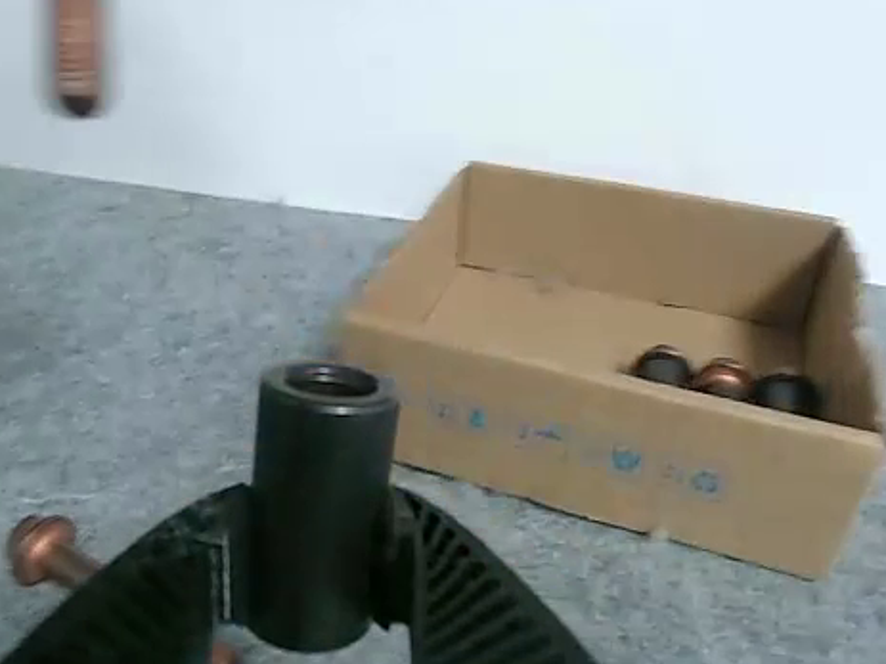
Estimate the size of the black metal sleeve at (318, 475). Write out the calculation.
Real size ~ 3.9 cm
Opposite edges: (291, 648), (337, 363)
Apparent size = sqrt((337 - 291)**2 + (648 - 363)**2) = 289 px
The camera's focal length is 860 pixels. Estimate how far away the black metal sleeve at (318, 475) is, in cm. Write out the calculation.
Distance = focal length * real size / apparent size = 860 * 3.9 / 289 = 11.6 cm
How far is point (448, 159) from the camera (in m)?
0.44
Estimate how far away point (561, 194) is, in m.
0.38
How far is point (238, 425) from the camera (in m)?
0.31
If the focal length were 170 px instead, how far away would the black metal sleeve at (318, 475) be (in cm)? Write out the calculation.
Distance = focal length * real size / apparent size = 170 * 3.9 / 289 = 2.3 cm
